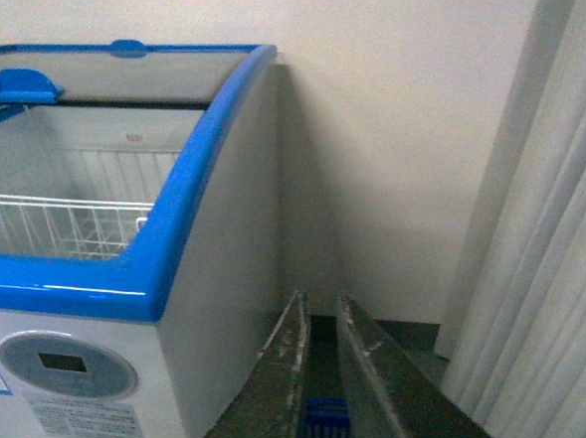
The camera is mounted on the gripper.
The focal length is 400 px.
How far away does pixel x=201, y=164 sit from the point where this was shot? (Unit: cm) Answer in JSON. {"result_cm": 32.6}
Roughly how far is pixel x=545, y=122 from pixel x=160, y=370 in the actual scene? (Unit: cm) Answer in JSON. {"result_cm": 55.9}
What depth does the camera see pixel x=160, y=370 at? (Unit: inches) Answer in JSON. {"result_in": 10.5}
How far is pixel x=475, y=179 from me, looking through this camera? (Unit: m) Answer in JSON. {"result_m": 0.759}
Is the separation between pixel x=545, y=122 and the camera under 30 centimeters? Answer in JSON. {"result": false}
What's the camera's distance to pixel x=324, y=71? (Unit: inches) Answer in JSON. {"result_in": 26.5}
